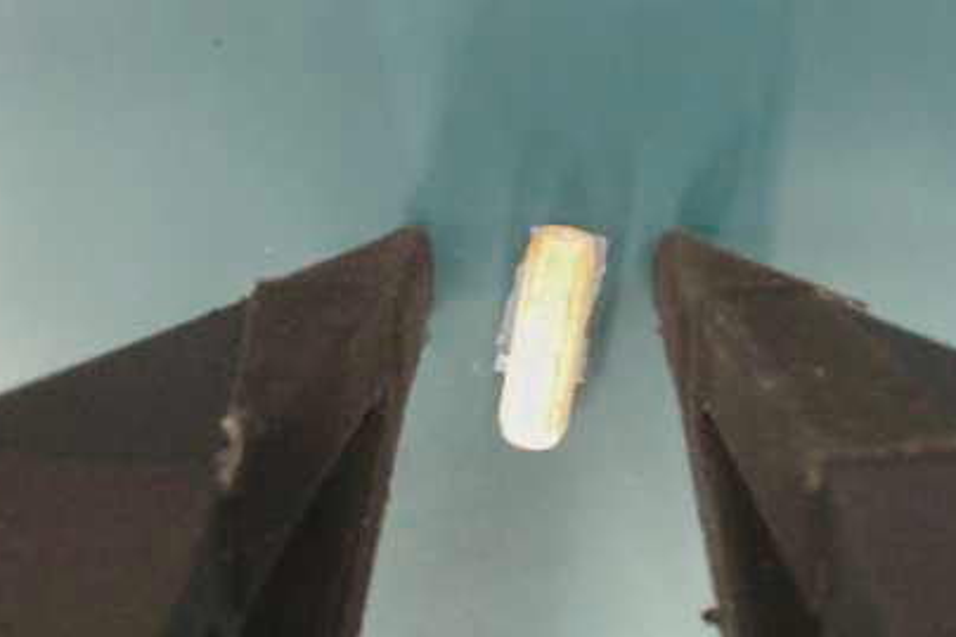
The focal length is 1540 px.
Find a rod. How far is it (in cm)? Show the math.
Position in the image: (547, 335)
Opposite edges: (517, 449), (573, 226)
Size in the image = √((573 - 517)² + (449 - 226)²) = 230 px
Real size ≈ 2.5 cm
Depth = focal length · real size / size in the image = 1540 · 2.5 / 230 = 16.7 cm
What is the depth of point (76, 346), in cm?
17.4
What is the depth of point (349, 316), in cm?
12.4
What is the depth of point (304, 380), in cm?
11.0
